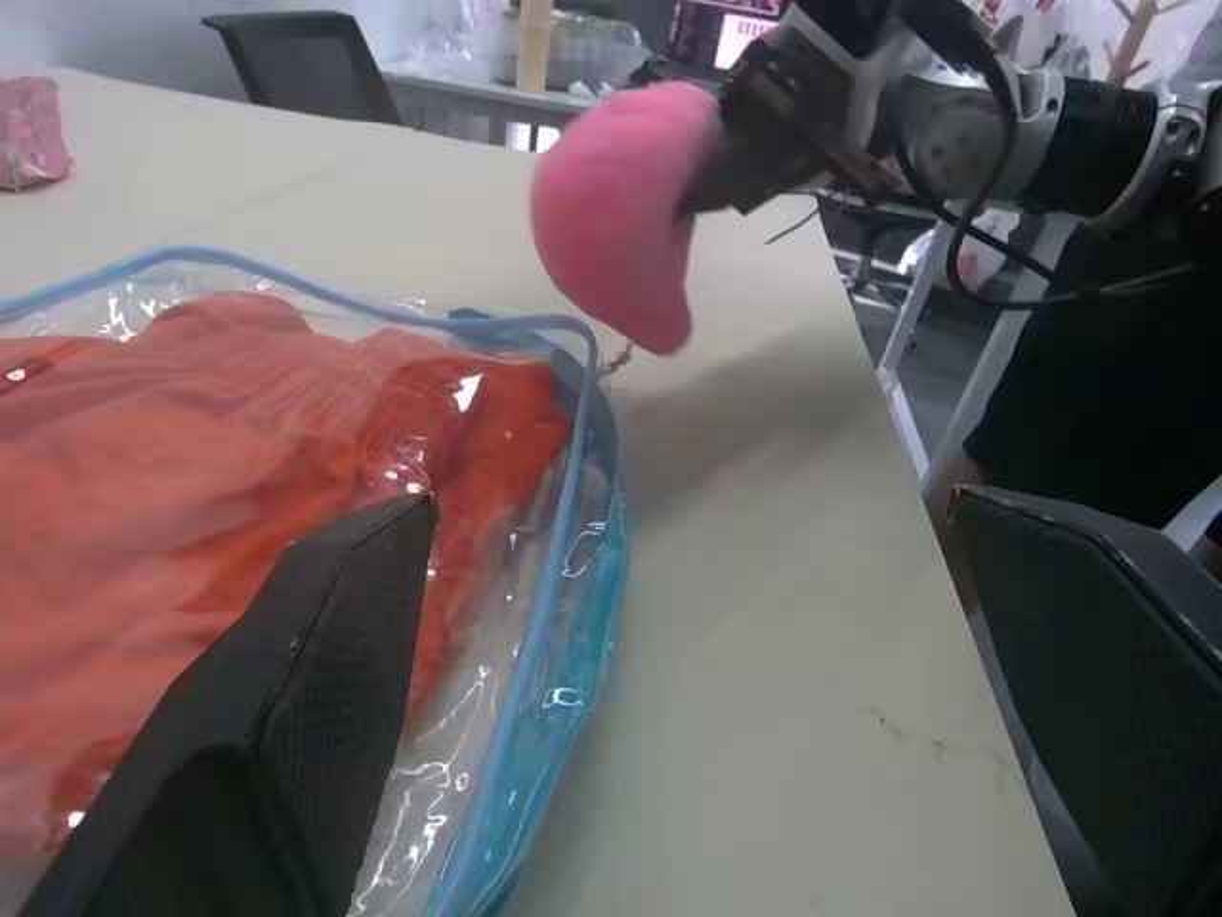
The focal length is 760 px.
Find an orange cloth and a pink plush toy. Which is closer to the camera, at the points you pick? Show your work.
Orange cloth: at (172, 453), depth ≈ 19.2 cm
Pink plush toy: at (613, 243), depth ≈ 25.5 cm
Compare the depths: 19.2 < 25.5
Closer: orange cloth
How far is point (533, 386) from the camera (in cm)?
25.0
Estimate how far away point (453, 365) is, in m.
0.247
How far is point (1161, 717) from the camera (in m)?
0.063
